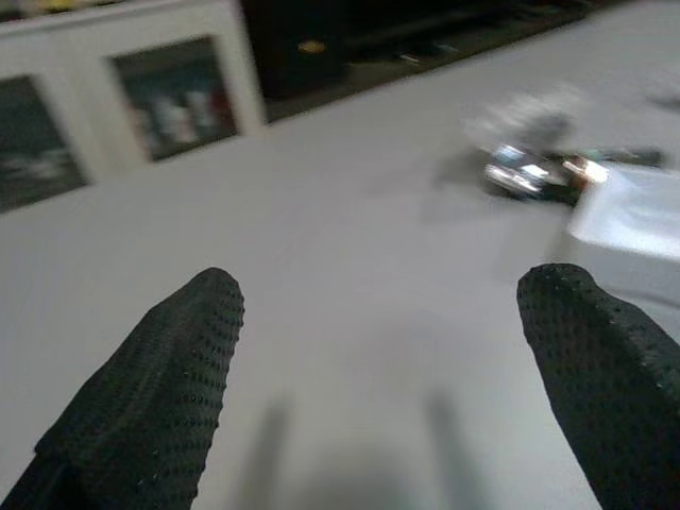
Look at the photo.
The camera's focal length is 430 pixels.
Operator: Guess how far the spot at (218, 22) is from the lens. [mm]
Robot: 888 millimetres
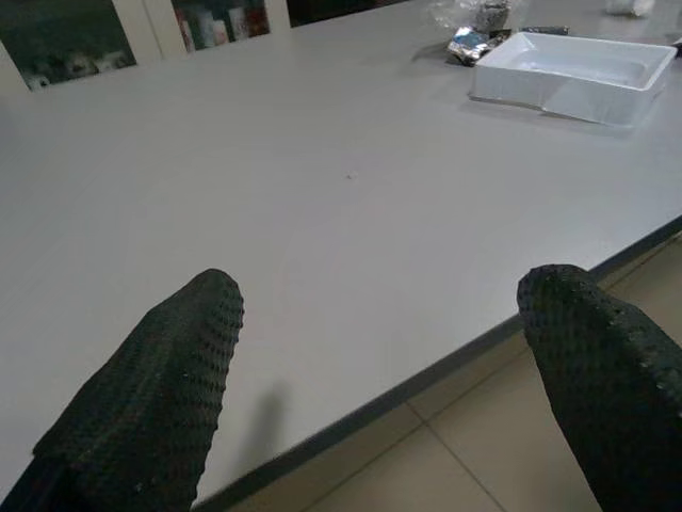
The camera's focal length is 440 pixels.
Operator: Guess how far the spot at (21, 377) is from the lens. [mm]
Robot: 204 millimetres
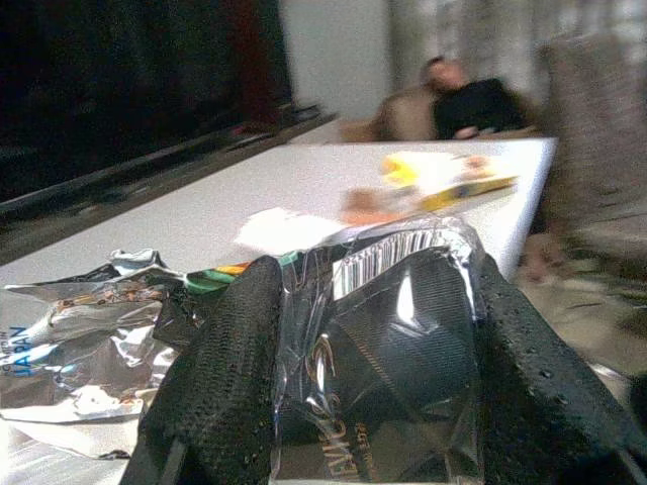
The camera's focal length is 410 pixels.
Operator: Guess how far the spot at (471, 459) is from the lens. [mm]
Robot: 77 millimetres
